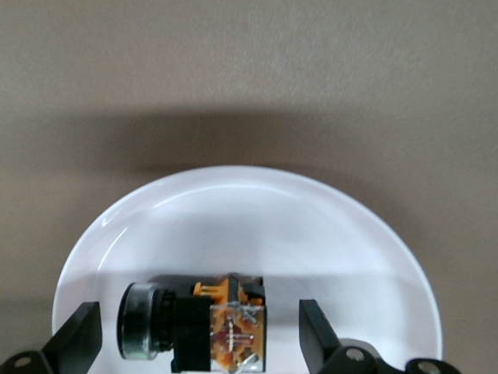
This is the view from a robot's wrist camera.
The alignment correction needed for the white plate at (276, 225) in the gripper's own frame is 3.7 cm to the right and 4.1 cm up.
